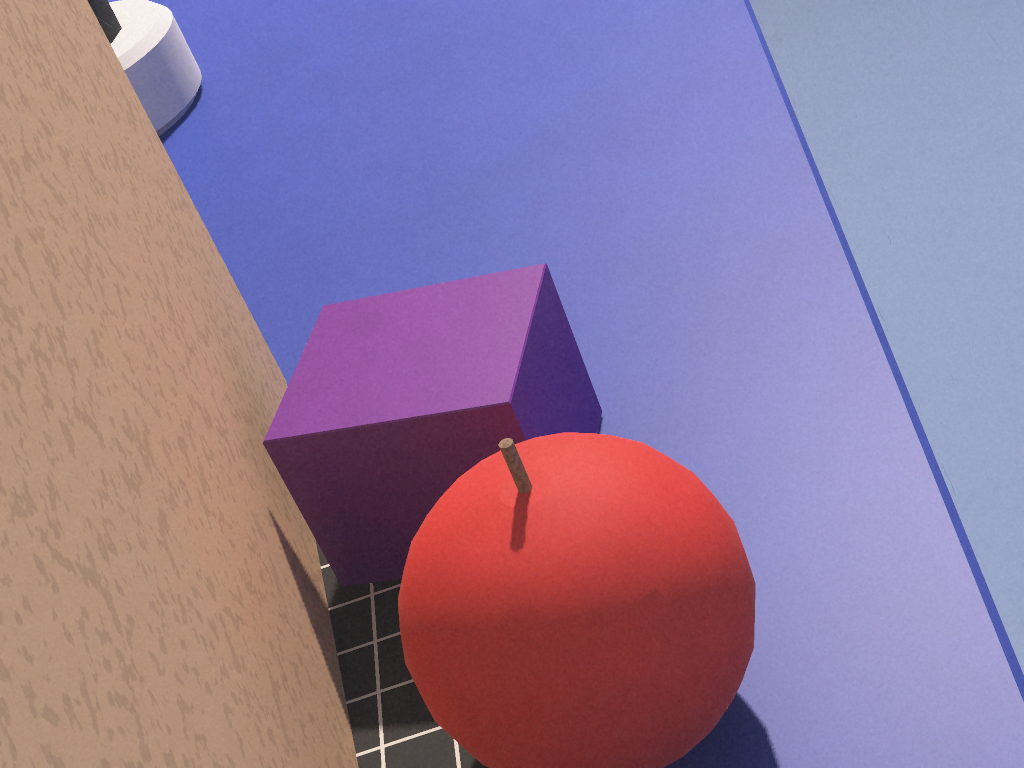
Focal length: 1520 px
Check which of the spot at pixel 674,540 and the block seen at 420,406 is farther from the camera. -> The block seen at 420,406
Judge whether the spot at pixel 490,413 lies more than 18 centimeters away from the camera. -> Yes
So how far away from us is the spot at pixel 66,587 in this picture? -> About 17.4 centimeters
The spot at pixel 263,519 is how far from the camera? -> About 30.7 centimeters
